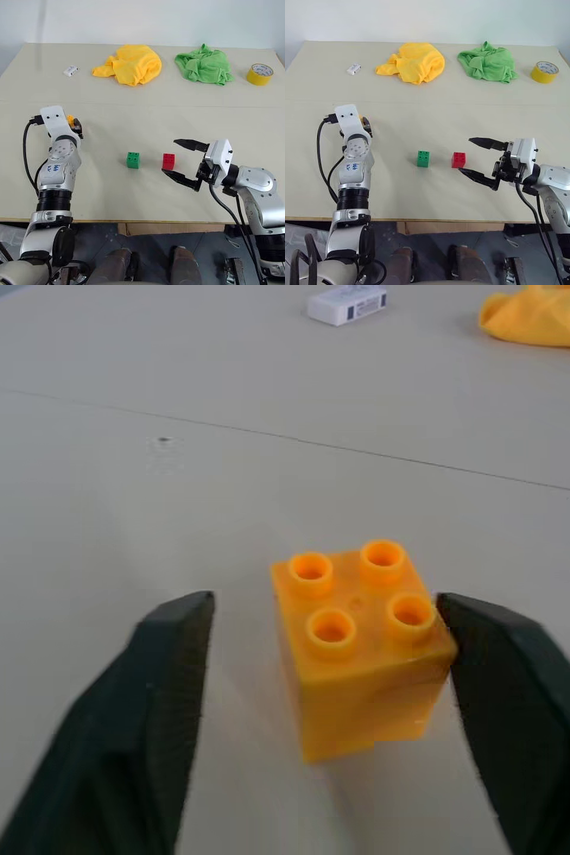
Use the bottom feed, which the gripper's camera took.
Question: Would a 7.5 cm slot accommodate the orange-yellow cube seen at (361, 647) widthwise? True or false?
Answer: true

